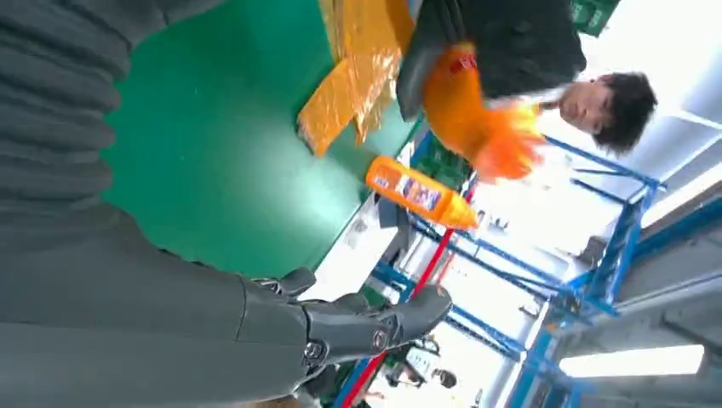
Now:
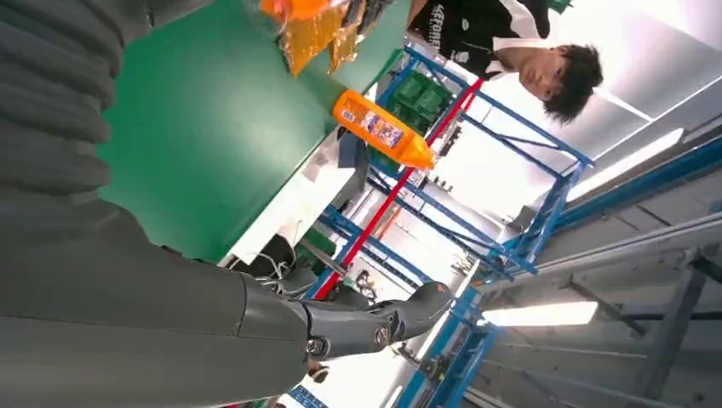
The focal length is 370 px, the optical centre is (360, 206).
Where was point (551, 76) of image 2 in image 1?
[596, 108]
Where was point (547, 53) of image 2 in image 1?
[587, 86]
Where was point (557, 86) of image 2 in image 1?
[605, 117]
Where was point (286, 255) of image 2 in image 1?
hidden
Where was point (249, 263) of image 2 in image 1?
hidden
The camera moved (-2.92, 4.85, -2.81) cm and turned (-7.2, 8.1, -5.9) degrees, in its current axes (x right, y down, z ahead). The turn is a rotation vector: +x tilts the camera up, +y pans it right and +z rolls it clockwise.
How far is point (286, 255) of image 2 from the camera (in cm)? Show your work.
Match in image 1: hidden, so can't triangulate
Depth by eye ≈ 96.3 cm
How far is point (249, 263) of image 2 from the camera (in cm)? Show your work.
Match in image 1: hidden, so can't triangulate
Depth by eye ≈ 90.5 cm
